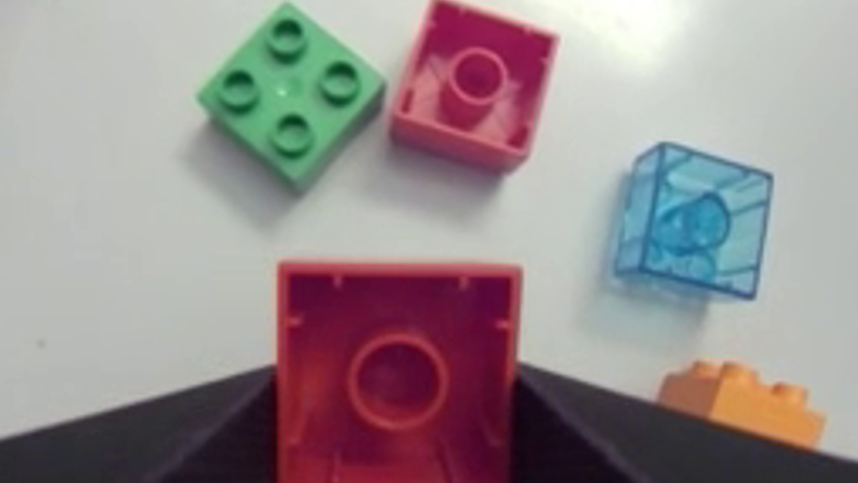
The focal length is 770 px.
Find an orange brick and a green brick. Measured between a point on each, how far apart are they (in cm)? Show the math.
Orange brick: at (741, 403), depth ≈ 15.1 cm
Green brick: at (292, 86), depth ≈ 17.0 cm
Gap in the image plane ≈ 12.1 cm
Depth gap = 17.0 - 15.1 = 1.9 cm
Total distance = sqrt(gap in the image plane^2 + depth gap^2) = sqrt(12.1^2 + 1.9^2) = 12.2 cm
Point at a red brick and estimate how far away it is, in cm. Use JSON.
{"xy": [400, 379], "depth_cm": 10.6}
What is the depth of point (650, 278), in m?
0.166
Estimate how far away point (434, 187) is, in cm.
18.8
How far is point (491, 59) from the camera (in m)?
0.173
